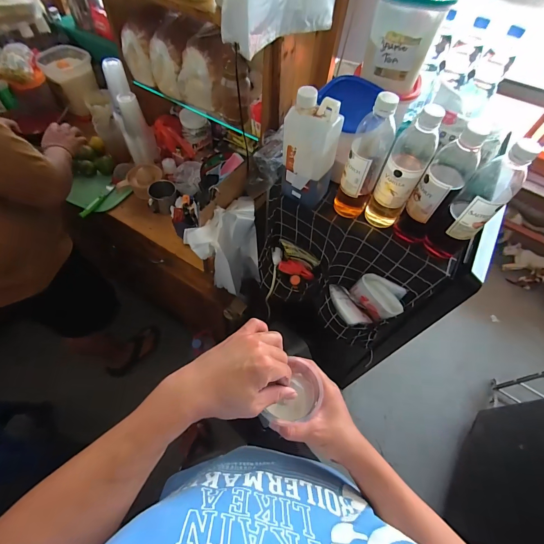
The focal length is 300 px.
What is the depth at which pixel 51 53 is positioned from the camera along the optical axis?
109.0cm

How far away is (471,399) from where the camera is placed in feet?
5.168

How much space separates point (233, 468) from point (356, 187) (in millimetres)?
490

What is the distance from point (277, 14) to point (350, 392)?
4.832ft

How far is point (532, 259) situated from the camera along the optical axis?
2.003 meters

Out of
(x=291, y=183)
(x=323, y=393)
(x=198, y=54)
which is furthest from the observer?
(x=198, y=54)

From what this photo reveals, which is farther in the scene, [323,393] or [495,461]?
[495,461]

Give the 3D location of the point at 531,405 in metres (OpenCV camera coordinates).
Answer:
(0.957, 0.495, 1.117)

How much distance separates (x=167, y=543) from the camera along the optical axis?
0.735 ft

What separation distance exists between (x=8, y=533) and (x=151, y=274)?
131.5 centimetres

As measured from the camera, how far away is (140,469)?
0.974 ft

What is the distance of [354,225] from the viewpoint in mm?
634

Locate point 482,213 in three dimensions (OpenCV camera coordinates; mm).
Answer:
(336, -93, 483)

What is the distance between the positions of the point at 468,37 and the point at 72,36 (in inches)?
52.56

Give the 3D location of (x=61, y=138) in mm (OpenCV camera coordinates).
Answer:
(-632, -399, 905)

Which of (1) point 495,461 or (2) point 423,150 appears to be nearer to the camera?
(2) point 423,150

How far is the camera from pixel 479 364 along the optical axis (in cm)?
165.6

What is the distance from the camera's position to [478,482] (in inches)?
49.08

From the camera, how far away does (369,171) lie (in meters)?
0.539

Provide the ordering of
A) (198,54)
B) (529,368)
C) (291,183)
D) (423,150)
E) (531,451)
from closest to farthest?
(423,150) → (291,183) → (198,54) → (531,451) → (529,368)

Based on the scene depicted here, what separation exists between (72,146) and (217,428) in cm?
121.2

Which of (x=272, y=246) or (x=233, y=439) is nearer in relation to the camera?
(x=272, y=246)

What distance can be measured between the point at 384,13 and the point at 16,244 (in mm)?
896
